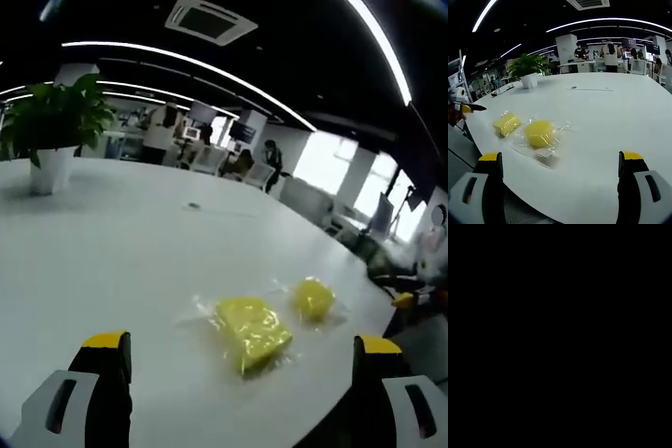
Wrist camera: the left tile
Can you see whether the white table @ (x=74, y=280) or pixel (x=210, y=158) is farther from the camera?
Pixel (x=210, y=158).
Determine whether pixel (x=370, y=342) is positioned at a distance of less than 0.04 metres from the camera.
Nope.
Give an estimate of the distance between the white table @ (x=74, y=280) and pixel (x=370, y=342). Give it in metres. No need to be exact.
0.3 metres.
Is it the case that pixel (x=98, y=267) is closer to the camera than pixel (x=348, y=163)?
Yep.
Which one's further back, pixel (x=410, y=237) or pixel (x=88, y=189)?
Pixel (x=410, y=237).
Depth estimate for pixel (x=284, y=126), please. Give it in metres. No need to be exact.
5.9 metres.
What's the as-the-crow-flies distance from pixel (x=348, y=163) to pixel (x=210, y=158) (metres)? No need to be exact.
3.7 metres.
